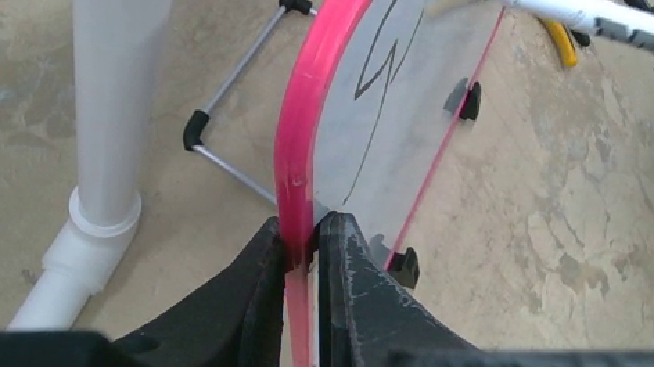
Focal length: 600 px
Operator: From the wrist camera, does the marker at column 590, row 14 show up left or right of the gripper?
Robot: right
Operator: How far forward, along the gripper's axis, is the marker at column 590, row 14 from the tips of the jaws? Answer in mm.
Robot: 45 millimeters
